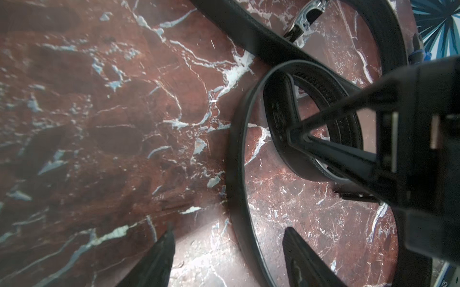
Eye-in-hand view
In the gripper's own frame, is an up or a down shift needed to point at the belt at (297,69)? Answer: up
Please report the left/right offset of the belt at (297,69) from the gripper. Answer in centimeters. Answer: right by 6.9
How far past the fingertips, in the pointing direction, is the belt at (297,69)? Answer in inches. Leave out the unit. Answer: 4.5
